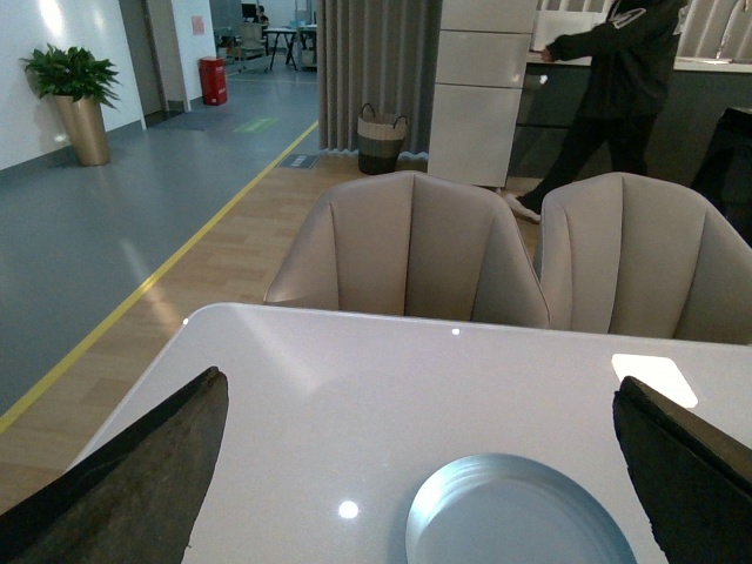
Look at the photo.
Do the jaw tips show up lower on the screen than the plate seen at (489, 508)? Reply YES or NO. NO
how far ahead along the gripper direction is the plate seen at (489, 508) 20.9cm
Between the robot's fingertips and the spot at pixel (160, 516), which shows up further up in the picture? the robot's fingertips
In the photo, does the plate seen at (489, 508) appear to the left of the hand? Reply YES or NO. NO
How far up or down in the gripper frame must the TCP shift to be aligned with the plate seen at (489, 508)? down by 34.3cm
